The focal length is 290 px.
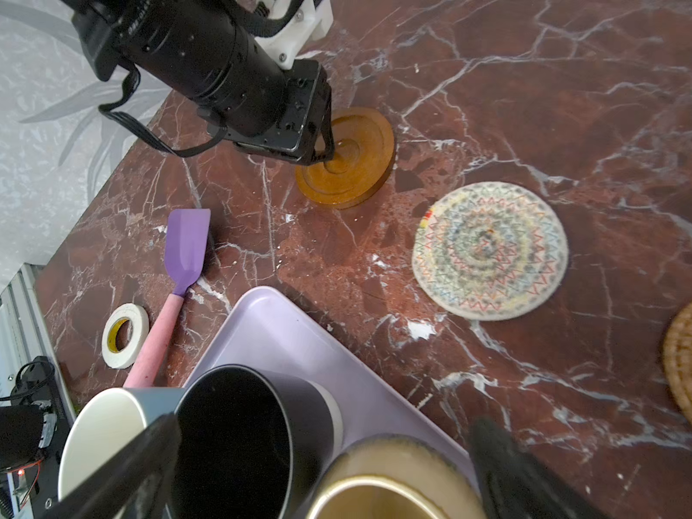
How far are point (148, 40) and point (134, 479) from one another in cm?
17.6

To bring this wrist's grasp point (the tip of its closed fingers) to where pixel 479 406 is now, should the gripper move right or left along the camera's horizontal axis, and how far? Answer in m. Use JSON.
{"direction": "right", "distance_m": 0.103}

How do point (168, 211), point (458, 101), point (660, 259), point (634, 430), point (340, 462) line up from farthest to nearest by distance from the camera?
point (168, 211) → point (458, 101) → point (660, 259) → point (634, 430) → point (340, 462)

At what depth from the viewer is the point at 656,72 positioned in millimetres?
246

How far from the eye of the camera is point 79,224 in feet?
1.516

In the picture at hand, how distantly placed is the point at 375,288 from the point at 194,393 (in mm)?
159

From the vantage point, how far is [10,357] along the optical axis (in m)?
0.412

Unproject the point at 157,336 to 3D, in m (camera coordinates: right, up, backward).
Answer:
(-0.207, -0.079, -0.302)

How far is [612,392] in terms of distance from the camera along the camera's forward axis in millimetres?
197

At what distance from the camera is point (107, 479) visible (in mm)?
62

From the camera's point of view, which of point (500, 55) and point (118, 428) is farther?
point (500, 55)

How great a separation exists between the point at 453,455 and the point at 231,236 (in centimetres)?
29.0

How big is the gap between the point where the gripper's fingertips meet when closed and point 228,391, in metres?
0.122

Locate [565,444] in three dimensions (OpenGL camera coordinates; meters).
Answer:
(0.136, -0.108, -0.196)

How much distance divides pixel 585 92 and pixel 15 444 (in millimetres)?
653

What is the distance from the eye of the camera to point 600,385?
19.9 centimetres

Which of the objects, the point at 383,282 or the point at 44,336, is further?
the point at 44,336

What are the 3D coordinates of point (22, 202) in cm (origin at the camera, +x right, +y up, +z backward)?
(-55.2, 9.2, -44.9)

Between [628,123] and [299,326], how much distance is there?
300 mm

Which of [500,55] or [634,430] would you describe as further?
[500,55]

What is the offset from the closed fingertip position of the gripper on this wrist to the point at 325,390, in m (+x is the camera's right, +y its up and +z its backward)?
(-0.008, -0.052, -0.151)

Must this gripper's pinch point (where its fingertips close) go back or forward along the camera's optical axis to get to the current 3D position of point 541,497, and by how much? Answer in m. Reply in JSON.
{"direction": "back", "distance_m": 0.026}

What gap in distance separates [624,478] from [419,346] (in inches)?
5.03

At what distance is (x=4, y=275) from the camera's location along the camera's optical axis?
47.3cm

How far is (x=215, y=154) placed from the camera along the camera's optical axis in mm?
395

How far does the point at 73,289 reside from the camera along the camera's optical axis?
415 mm

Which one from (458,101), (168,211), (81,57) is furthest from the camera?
(81,57)
